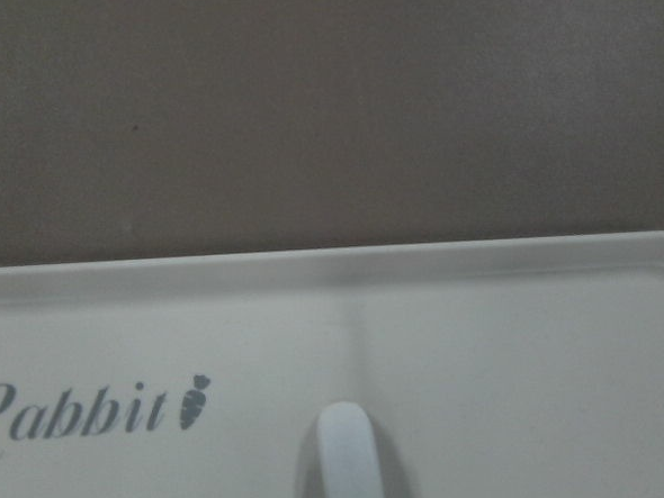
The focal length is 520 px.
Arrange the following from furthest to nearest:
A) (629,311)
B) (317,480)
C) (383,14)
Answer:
(383,14) > (629,311) > (317,480)

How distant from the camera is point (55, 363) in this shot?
169 mm

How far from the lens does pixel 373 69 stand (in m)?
0.207

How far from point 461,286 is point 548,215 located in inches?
1.75

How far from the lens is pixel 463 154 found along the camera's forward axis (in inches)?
7.82

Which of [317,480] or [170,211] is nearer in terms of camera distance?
[317,480]

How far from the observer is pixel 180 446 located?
0.164 metres

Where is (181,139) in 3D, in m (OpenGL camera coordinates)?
(-0.056, 0.040, -0.194)

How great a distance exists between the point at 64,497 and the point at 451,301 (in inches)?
5.41

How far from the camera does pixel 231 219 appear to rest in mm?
187

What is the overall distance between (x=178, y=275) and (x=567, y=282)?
0.135 metres

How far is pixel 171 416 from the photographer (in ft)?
0.545

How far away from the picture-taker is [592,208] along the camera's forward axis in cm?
19.5

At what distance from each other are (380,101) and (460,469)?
134mm

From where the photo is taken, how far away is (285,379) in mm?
171

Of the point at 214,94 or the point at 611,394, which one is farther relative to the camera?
the point at 214,94

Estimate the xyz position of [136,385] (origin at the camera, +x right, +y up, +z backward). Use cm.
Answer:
(-6.3, -4.4, -16.8)

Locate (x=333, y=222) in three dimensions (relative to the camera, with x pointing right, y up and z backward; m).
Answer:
(0.001, 0.010, -0.188)

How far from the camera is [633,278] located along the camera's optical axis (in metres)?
0.187

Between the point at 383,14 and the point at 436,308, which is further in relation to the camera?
the point at 383,14

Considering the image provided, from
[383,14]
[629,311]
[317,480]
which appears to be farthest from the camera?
[383,14]

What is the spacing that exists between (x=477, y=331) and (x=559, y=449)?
4.5 cm

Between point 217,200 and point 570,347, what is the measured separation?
0.133 m
